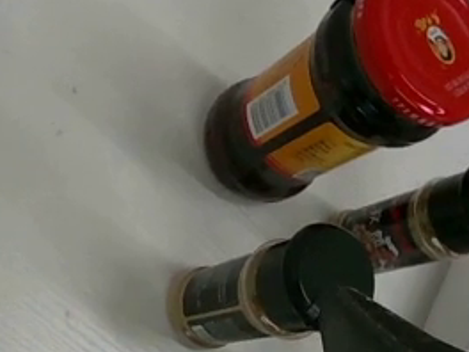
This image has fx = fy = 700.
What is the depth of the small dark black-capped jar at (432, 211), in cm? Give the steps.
Real span ≈ 3.4 cm
Edges: (423, 186), (448, 256)
Apparent span = sqrt((448 - 423)^2 + (256 - 186)^2) = 74 px
Depth = focal length * real span / apparent span = 700 * 3.4 / 74 = 32.2 cm
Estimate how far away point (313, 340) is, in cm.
36.8
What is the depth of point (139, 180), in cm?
34.6
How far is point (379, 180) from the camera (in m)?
0.412
